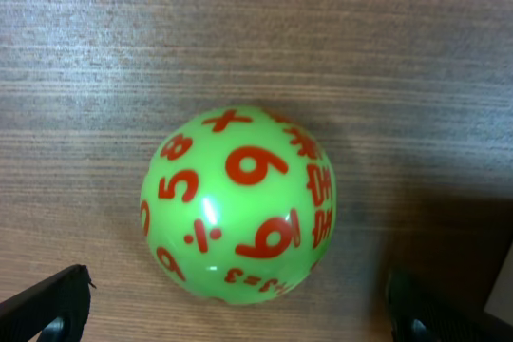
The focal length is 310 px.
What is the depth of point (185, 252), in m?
0.08
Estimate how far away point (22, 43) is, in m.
0.12
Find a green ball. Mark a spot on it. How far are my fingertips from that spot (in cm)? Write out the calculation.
Where the fingertips would meet: at (236, 280), depth ≈ 9.5 cm
Green ball: at (237, 196), depth ≈ 7.7 cm
Forward = object depth - fingertip depth = 7.7 - 9.5 = -1.8 cm
Right of the fingertips ≈ 0.0 cm
Down from the fingertips ≈ -2.8 cm
Straight-line distance = √(forward² + right² + down²) = √((-1.8)² + 0.0² + (-2.8)²) = 3.3 cm
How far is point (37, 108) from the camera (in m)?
0.13
